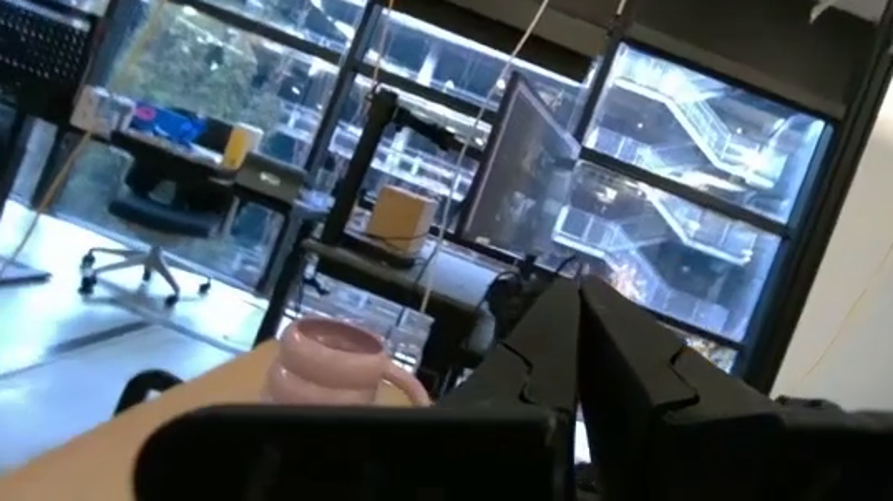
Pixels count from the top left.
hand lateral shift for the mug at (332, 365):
Left 152 mm
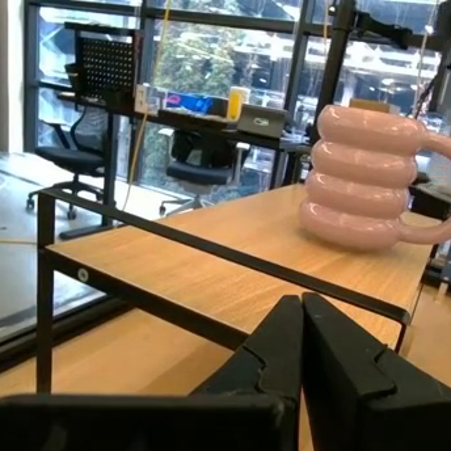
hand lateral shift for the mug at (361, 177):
Right 61 mm
